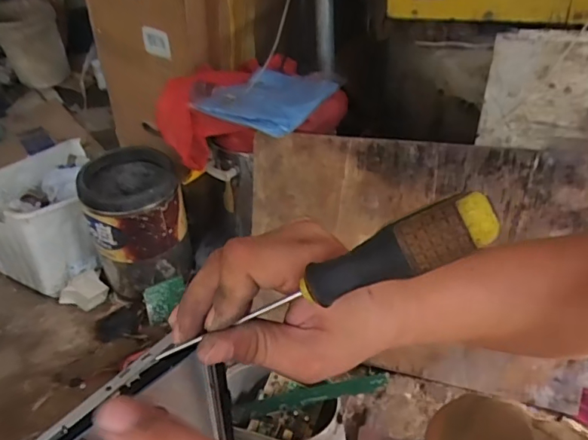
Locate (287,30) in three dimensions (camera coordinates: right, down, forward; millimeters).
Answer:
(-16, -482, 1237)

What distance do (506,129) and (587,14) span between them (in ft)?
0.98

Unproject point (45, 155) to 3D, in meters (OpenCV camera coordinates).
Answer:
(-0.789, -0.205, 1.545)

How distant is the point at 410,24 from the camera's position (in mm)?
1290

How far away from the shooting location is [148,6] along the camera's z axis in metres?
1.20

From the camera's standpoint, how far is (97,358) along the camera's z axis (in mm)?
1161

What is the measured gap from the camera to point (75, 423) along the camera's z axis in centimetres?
22.1

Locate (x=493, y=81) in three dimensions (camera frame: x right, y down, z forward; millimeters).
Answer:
(401, -278, 977)

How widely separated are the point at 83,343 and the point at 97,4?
0.89 metres

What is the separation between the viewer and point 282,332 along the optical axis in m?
0.24

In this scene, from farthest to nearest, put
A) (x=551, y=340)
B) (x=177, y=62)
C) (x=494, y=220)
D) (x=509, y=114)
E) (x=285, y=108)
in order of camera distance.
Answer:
(x=177, y=62) → (x=285, y=108) → (x=509, y=114) → (x=551, y=340) → (x=494, y=220)

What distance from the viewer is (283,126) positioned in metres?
1.05

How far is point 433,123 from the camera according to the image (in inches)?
47.12

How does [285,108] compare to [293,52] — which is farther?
[293,52]

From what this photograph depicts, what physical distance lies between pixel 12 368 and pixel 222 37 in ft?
3.19

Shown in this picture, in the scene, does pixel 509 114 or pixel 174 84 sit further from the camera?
pixel 174 84

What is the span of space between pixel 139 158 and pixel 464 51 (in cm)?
88.1

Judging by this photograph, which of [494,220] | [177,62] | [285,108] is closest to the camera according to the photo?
[494,220]

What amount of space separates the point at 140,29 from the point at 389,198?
781mm

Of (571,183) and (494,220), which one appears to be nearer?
(494,220)

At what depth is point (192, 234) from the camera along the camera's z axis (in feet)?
5.18

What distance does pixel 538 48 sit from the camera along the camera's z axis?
91.4cm

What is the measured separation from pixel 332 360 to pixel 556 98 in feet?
2.87
